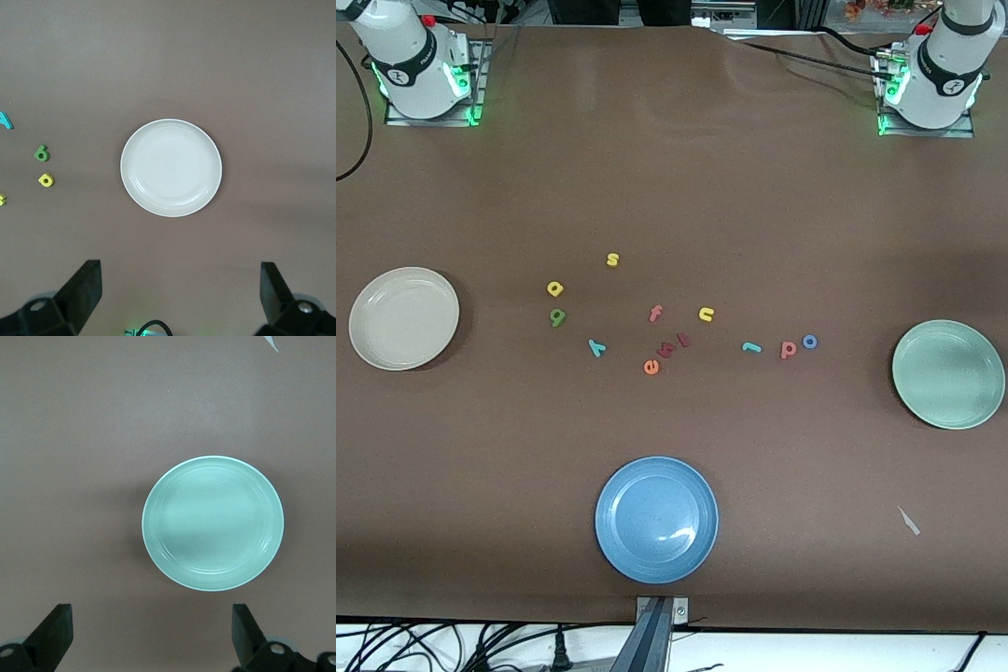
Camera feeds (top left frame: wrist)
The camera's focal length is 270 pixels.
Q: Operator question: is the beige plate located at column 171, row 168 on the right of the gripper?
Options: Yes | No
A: No
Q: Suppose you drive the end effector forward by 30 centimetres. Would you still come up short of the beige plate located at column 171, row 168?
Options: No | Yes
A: Yes
